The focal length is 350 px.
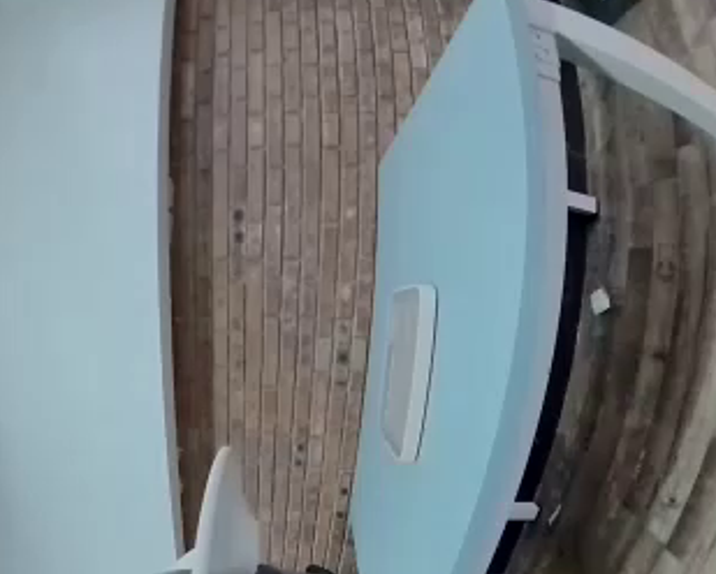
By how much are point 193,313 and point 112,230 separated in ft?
1.282

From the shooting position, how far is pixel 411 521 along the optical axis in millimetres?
567

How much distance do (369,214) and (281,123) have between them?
1.365 feet

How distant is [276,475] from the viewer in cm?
113.9

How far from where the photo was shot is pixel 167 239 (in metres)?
1.046

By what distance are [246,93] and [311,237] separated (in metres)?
0.549

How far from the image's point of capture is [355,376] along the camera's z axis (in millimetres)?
1183

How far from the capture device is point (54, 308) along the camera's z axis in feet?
3.018

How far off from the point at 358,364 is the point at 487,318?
78.2cm

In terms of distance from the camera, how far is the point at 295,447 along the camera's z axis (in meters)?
1.151

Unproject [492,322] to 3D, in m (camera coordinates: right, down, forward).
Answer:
(0.163, 0.038, 0.439)

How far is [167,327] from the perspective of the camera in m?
1.021

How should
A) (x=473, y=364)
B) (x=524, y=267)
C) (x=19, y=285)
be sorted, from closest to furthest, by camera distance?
(x=524, y=267)
(x=473, y=364)
(x=19, y=285)

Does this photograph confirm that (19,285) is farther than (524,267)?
Yes

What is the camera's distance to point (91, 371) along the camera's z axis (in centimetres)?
93.2

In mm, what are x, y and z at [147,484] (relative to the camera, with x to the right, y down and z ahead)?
(-732, 688, 945)

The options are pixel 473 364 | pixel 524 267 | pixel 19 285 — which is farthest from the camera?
pixel 19 285

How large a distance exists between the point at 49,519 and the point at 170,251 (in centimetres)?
129.2

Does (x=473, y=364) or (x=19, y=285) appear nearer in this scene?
(x=473, y=364)

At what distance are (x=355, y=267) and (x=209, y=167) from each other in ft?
1.938

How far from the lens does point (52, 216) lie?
3.055 feet

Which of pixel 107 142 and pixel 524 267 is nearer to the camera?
pixel 524 267

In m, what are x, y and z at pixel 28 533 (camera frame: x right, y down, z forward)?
(-1.453, 1.052, 0.834)
